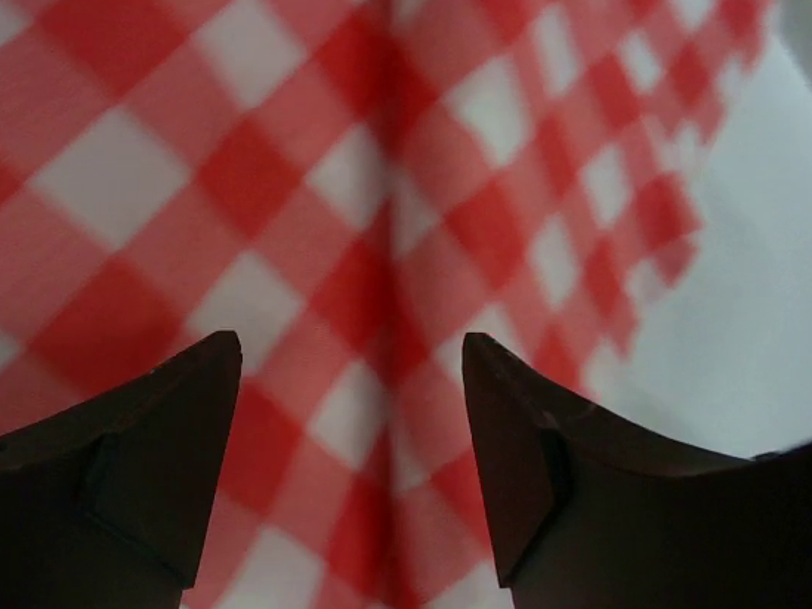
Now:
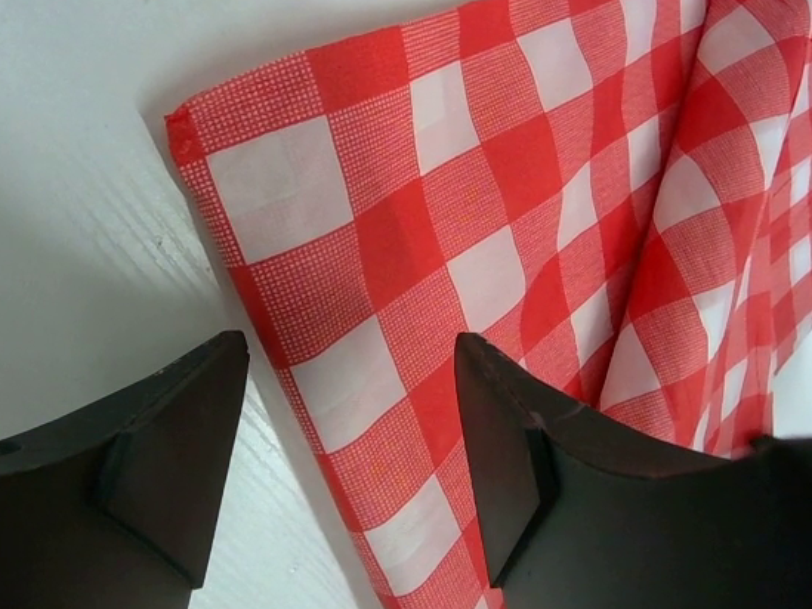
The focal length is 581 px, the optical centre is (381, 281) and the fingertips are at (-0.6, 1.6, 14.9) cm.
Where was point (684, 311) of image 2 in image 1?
[438, 119]
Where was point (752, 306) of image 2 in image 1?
[601, 78]
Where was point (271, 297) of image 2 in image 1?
out of view
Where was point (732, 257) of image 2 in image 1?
[480, 30]
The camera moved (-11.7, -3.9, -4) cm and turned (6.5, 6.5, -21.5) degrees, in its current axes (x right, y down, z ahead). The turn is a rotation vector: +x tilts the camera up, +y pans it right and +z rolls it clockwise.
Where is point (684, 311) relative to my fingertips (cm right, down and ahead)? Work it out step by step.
Match in image 1: (438, 119)
Lens distortion: small
Without the rotation = (438, 119) rotated by (-6.5, -6.5, 21.5) degrees = (414, 207)
Disparity in x = 414 - 684 = -270 px
Pixels from centre = 414 - 381 = 33 px
Depth = (focal length * move right - pixels from centre * move ahead) / disparity = (581 * (-11.7) - 33 * (-4)) / (-270) = (-6797.7 - (-132)) / (-270) = -6665.7 / (-270) = 24.7 cm
Right of the camera = (x - centre x) * depth / focal length = (684 - 381) * 24.7 / 581 = 12.9 cm
Down from the camera = (y - centre y) * depth / focal length = (311 - 281) * 24.7 / 581 = 1.3 cm
From the fingertips = (right, down, depth) - fingertips = (12.9, 1.3, 24.7) - (-0.6, 1.6, 14.9) = (13.5, -0.3, 9.8) cm
Is that point where the fingertips would close? no
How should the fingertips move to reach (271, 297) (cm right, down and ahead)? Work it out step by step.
Match in image 1: out of view, so can't triangulate
Depth ~ 14.7 cm
Right of the camera = (x - centre x) * depth / focal length = (271 - 381) * 14.7 / 581 = -2.8 cm
Down from the camera = (y - centre y) * depth / focal length = (297 - 281) * 14.7 / 581 = 0.4 cm
From the fingertips = (right, down, depth) - fingertips = (-2.8, 0.4, 14.7) - (-0.6, 1.6, 14.9) = (-2.2, -1.2, -0.2) cm
Is that point where the fingertips would close? maybe
